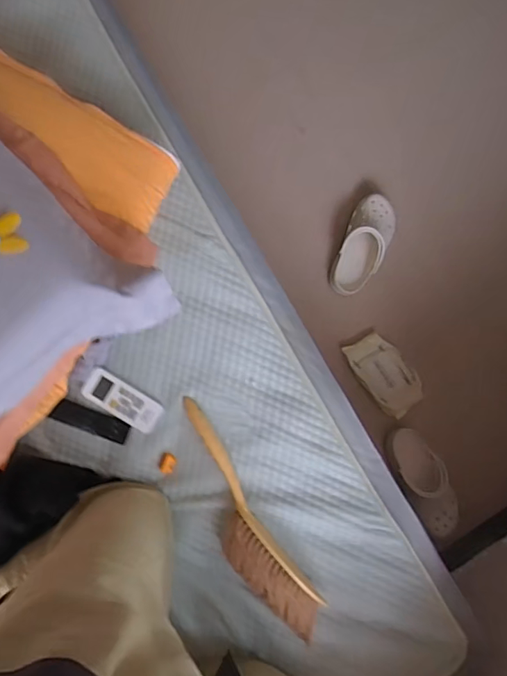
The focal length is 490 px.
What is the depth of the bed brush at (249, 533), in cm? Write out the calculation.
Edges: (182, 403), (317, 618)
Actual span across the view ≈ 38.6 cm
Span in the image = √((317 - 182)² + (618 - 403)²) = 254 px
Depth = focal length × actual span / span in the image = 490 × 38.6 / 254 = 74.5 cm
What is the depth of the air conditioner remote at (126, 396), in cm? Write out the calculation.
Edges: (85, 379), (157, 422)
Actual span across the view ≈ 13.5 cm
Span in the image = √((157 - 85)² + (422 - 379)²) = 84 px
Depth = focal length × actual span / span in the image = 490 × 13.5 / 84 = 78.8 cm
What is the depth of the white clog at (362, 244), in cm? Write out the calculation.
Edges: (383, 195), (343, 295)
Actual span across the view ≈ 25.3 cm
Span in the image = √((383 - 343)² + (295 - 195)²) = 108 px
Depth = focal length × actual span / span in the image = 490 × 25.3 / 108 = 114.8 cm
